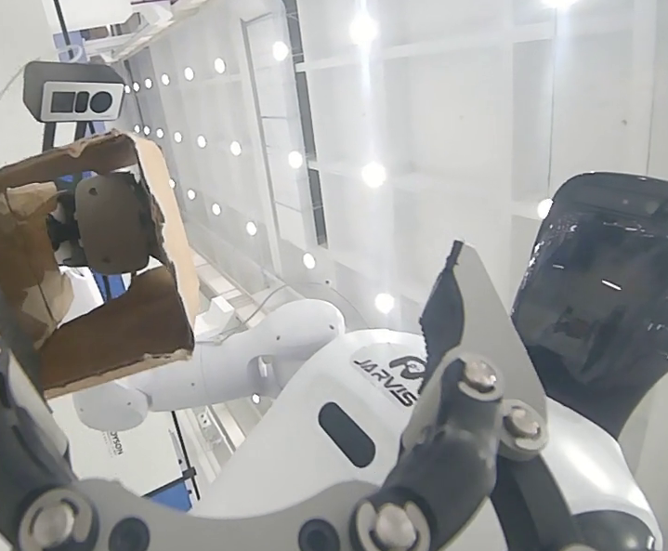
<question>Does the camera see the spot at x=626, y=57 from a shorter distance than the spot at x=593, y=425?</question>
<answer>No.</answer>
<question>Which sits further from the lens, the spot at x=285, y=244 or the spot at x=421, y=58?</question>
<answer>spot at x=285, y=244</answer>
<question>How much distance separates the camera from the spot at x=386, y=348? [m] Just the number.</question>
<answer>0.44</answer>
<question>How much distance separates the camera from the spot at x=556, y=421? [m] Just the number.</question>
<answer>0.40</answer>
<question>the depth at the spot at x=52, y=45? [m] Just the number.</question>
<answer>2.30</answer>
<question>Please compute the straight-line distance between the spot at x=386, y=348 and the spot at x=421, y=58. [m] Just the number.</question>
<answer>4.81</answer>
